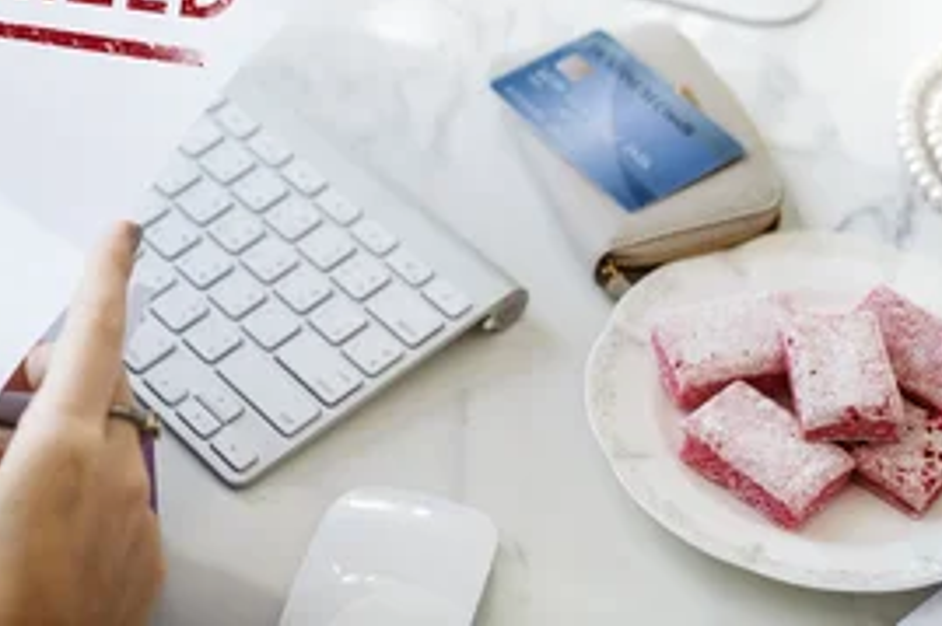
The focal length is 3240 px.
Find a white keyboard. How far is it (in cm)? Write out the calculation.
Pixel: (288, 292)
Endpoints: (131, 337), (463, 243)
Apparent size = √((463 - 131)² + (337 - 243)²) = 345 px
Physical size ≈ 12.9 cm
Distance from the camera = focal length × physical size / apparent size = 3240 × 12.9 / 345 = 121.1 cm
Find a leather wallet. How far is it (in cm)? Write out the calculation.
Pixel: (677, 211)
Endpoints: (576, 246), (744, 110)
Apparent size = √((744 - 576)² + (246 - 110)²) = 216 px
Physical size ≈ 8.2 cm
Distance from the camera = focal length × physical size / apparent size = 3240 × 8.2 / 216 = 123.0 cm
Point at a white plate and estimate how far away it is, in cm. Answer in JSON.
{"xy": [856, 515], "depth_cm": 113.3}
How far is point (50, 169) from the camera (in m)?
1.041
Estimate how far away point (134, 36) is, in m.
1.038
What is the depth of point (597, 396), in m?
1.171
